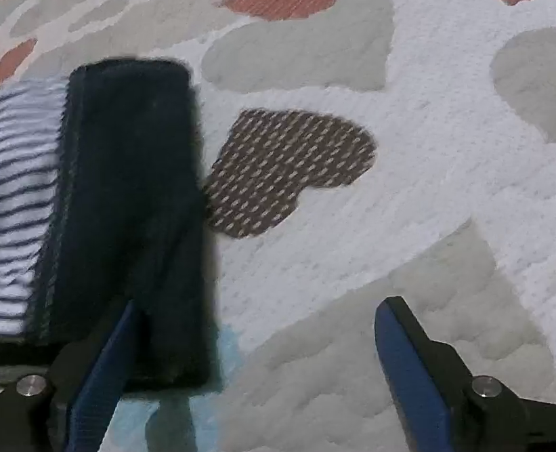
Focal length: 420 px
Seen from the camera, the spot at <28, 317> lies at a depth of 11 cm.
Seen from the camera, the spot at <91, 347> lies at a depth of 9 cm.
The depth of the spot at <387, 107> is 18 cm.
Of the spot at <411, 400> and the spot at <157, 114>, the one farther from the camera is the spot at <157, 114>.
Checking the spot at <133, 425> against the spot at <254, 168>, the farther from the camera turns out to be the spot at <254, 168>.
Between the spot at <254, 168> and the spot at <28, 317>, the distance is 11 cm.
